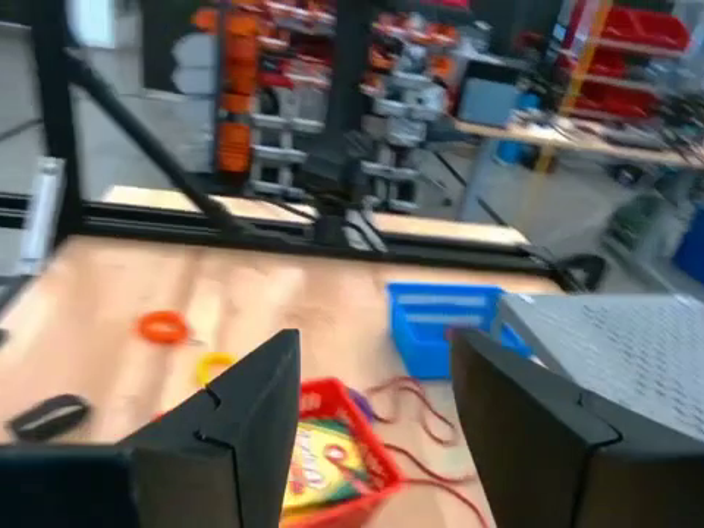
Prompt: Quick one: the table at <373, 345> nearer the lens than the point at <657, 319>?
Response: no

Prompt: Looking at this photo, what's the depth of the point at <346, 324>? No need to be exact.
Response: 0.6 meters

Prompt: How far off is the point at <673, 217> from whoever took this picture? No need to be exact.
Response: 2.8 meters

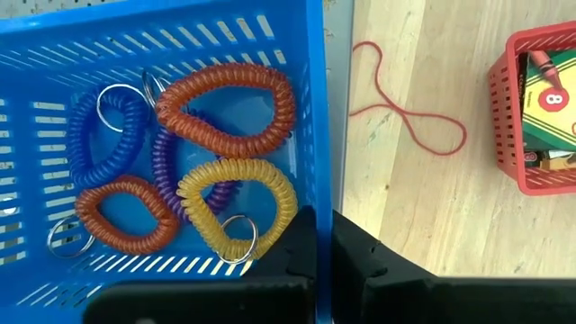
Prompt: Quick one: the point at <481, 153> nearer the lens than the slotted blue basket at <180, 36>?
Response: no

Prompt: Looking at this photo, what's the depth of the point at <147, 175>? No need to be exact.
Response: 0.2 meters

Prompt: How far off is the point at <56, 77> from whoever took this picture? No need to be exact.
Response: 0.2 meters

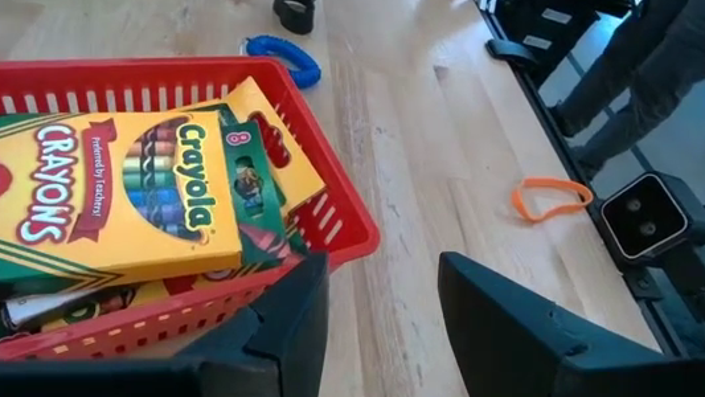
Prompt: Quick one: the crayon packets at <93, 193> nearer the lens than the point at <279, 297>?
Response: no

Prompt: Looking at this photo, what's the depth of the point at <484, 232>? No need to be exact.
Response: 0.3 meters

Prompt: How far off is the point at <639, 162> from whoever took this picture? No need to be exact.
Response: 2.1 meters

